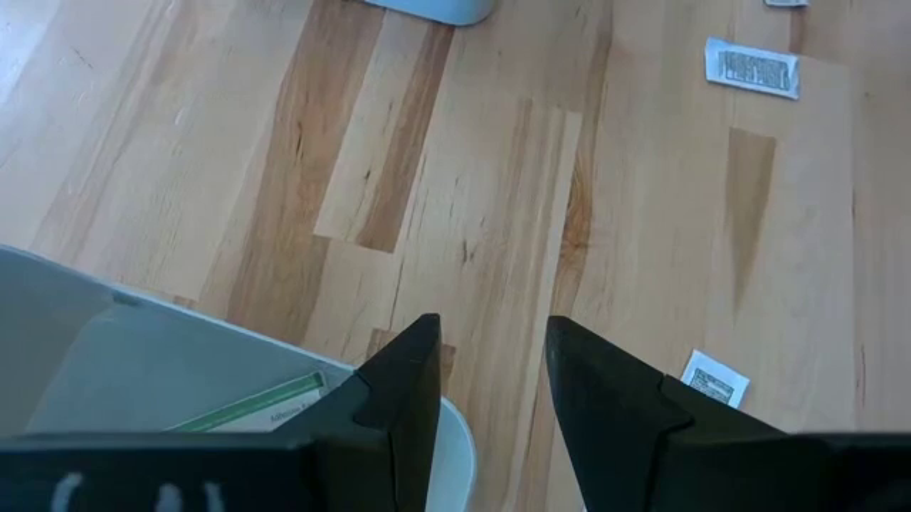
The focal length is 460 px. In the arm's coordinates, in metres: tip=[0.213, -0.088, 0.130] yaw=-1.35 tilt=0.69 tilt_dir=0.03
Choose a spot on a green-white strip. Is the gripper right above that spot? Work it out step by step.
Green-white strip: pixel (249, 410)
Spot straight below the gripper: (439, 380)
Offset right in the picture ~ -0.089 m
Offset up in the picture ~ -0.015 m
Picture right, in the arm's axes = (cos(yaw), sin(yaw)) = (cos(-1.35), sin(-1.35)) = (0.219, -0.976)
Picture up, in the arm's axes = (-sin(yaw), cos(yaw)) = (0.976, 0.219)
Move = offset right * picture right + offset up * picture up = -0.089 * (0.219, -0.976) + (-0.015) * (0.976, 0.219) = (-0.034, 0.084) m
Target = tip + move = (0.213, -0.088) + (-0.034, 0.084) = (0.179, -0.004) m
Distance to move = sqrt((-0.034)**2 + 0.084**2) = 0.091 m
Lined up (within 0.02 m)? 0.091 >= 0.02, so no
